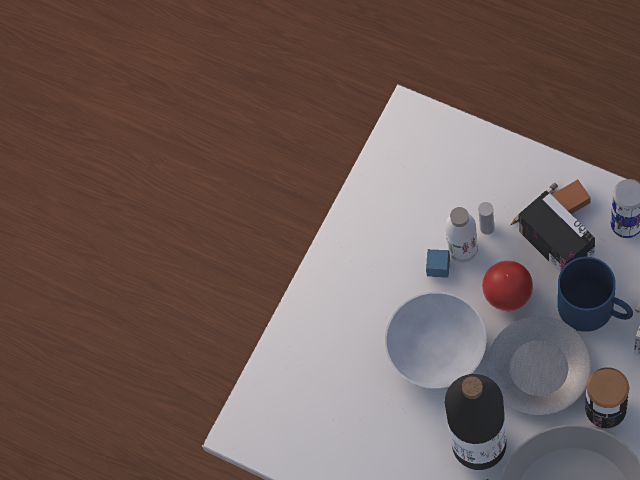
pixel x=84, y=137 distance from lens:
4.30m.
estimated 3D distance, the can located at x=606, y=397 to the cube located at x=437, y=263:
0.38m.
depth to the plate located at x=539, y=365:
3.16m.
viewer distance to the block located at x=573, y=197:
3.24m.
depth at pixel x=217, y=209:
4.20m.
